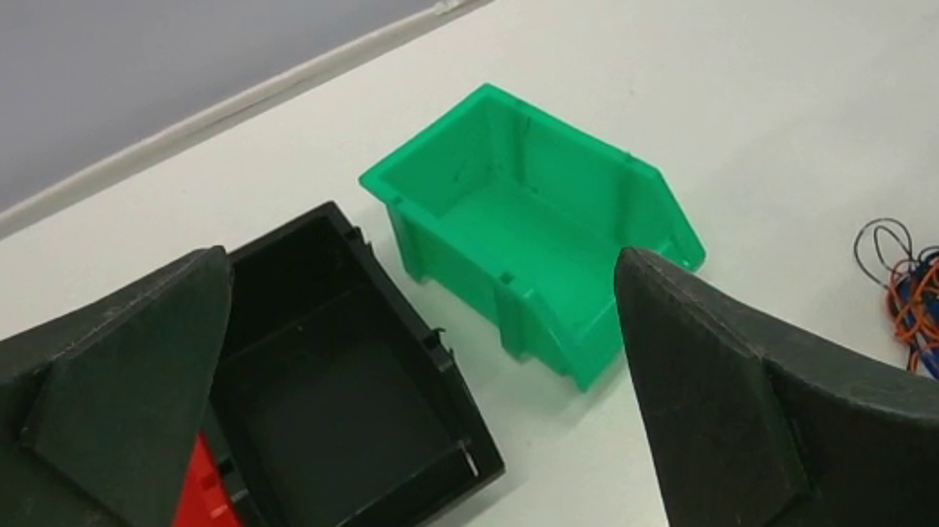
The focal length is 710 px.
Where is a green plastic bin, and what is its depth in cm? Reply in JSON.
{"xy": [513, 208], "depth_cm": 50.8}
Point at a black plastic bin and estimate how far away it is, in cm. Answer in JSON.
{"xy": [345, 430], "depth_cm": 40.8}
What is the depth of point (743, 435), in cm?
8.6
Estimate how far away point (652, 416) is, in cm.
12.3
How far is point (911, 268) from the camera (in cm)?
42.8
